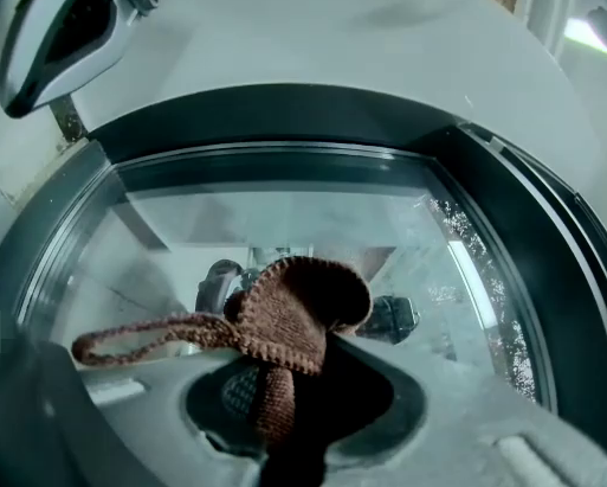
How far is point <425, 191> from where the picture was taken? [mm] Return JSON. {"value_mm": 364}
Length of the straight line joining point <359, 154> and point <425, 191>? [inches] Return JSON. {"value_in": 7.6}
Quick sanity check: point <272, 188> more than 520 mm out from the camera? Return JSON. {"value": false}
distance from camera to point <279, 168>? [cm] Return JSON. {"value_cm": 34.6}
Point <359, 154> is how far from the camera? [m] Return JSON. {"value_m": 0.318}
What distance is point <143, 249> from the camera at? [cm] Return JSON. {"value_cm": 59.3}
